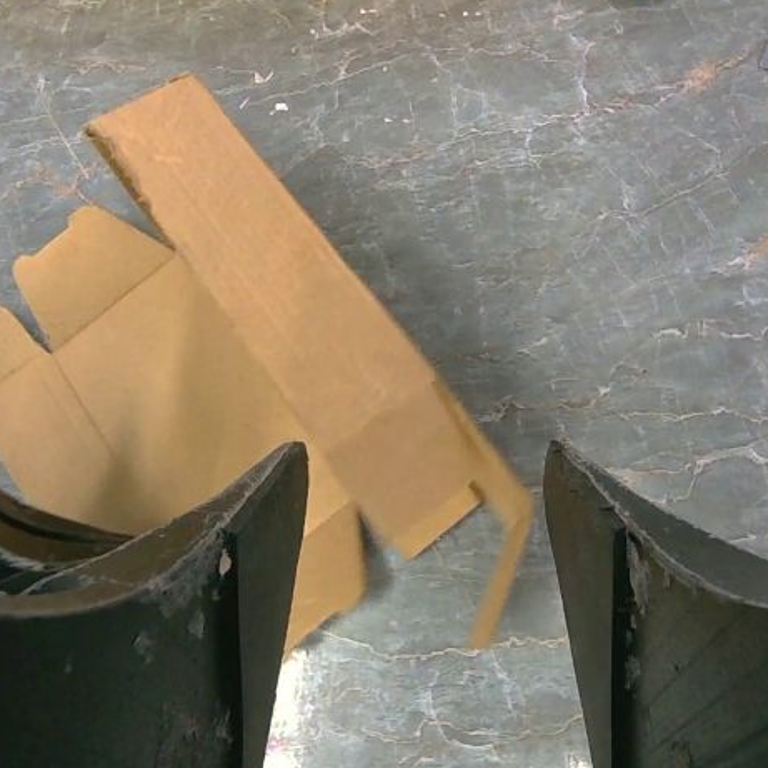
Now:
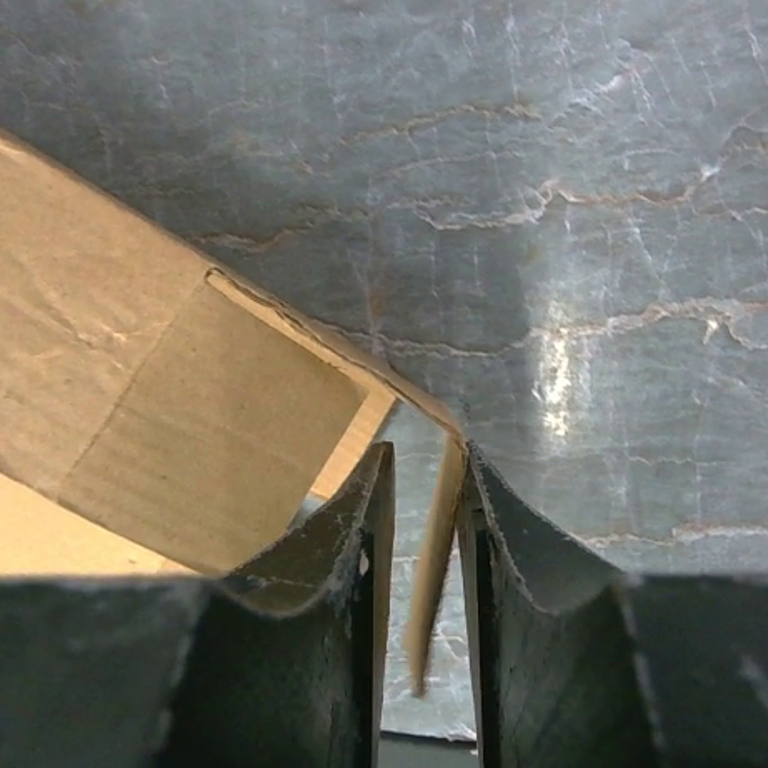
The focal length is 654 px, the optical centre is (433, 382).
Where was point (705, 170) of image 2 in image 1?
[602, 390]
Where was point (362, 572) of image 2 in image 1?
on the gripper
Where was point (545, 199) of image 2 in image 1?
[504, 407]
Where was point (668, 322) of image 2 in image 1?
hidden
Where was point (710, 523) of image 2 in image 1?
hidden
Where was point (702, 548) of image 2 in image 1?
hidden
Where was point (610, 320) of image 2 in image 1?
hidden
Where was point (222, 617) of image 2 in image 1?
on the gripper
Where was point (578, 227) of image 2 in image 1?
[525, 424]
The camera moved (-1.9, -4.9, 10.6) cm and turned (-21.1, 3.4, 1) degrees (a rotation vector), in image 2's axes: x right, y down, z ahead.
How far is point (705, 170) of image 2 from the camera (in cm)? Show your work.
Match in image 1: (602, 390)
Lens distortion: small
Corrected for the turn = (602, 390) rotated by (21.1, -3.4, -1) degrees = (569, 138)
Shift in x = 569 - 705 = -136 px
Pixels from centre = 569 - 433 = 136 px
Depth = (focal length × move right - pixels from centre × move ahead) / shift = (654 × (-1.9) - 136 × 10.6) / (-136) = (-1242.6 - 1441.6) / (-136) = -2684.2 / (-136) = 19.7 cm
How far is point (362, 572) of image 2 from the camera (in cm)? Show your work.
Match in image 1: it moves with the camera, so can't triangulate
Estimated depth ≈ 8.0 cm
